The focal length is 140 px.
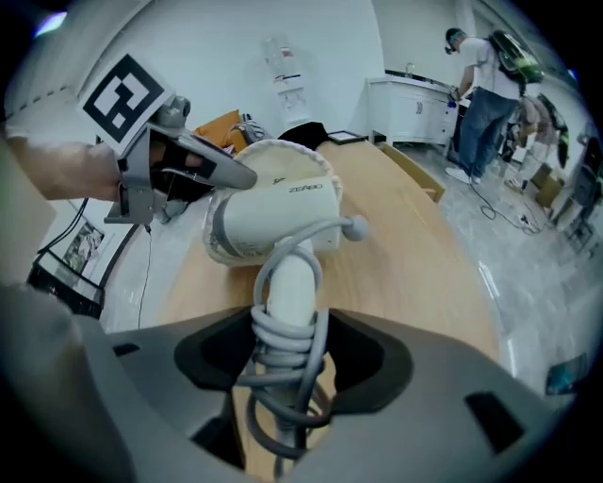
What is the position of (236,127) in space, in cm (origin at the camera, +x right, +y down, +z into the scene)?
(-48.2, -93.5, 94.5)

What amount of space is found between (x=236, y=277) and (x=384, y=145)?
2.296 feet

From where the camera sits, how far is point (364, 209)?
0.221m

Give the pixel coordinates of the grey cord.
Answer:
[283,349]

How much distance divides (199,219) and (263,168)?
1420 mm

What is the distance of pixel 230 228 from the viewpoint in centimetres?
12.0

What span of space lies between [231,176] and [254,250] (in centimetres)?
8.3

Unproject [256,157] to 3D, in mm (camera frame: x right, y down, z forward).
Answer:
(-47, -103, 156)

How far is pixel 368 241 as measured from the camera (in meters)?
0.183

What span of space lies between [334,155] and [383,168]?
152mm

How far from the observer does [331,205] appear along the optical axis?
106mm

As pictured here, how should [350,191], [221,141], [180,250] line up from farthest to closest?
1. [221,141]
2. [180,250]
3. [350,191]

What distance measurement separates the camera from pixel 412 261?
0.495 feet

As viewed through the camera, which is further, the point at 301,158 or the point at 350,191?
the point at 350,191

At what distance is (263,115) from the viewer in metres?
1.266

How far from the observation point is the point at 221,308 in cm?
16.6

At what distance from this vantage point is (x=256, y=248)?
4.93 inches

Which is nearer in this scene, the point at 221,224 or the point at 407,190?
the point at 221,224
